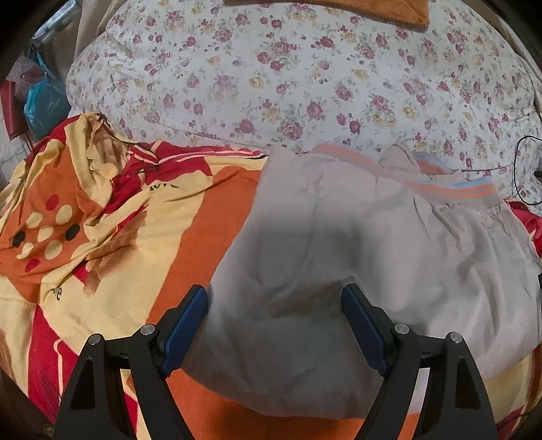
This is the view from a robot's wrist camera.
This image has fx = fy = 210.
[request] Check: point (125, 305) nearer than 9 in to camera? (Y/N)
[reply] Y
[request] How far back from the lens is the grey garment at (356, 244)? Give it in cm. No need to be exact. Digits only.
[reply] 14
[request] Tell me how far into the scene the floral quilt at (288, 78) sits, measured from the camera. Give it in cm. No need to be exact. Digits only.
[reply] 27
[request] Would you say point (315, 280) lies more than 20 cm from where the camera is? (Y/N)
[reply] N
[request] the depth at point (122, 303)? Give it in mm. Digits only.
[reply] 145
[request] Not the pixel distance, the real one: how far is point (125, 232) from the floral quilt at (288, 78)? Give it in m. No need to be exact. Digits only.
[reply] 0.32
